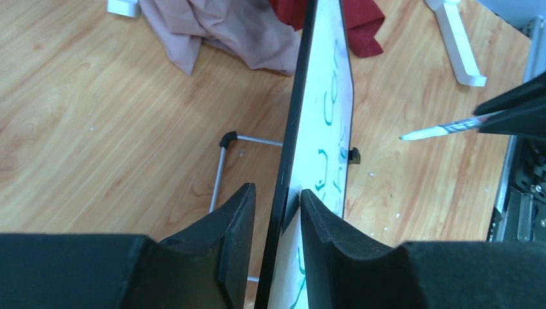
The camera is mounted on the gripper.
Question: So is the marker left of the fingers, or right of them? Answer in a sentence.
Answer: For the marker, it's right.

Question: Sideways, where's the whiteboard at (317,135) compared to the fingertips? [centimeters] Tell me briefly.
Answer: Around 2.5 cm to the right.

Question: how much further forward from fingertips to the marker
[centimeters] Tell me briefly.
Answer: Looks like 9.5 cm.

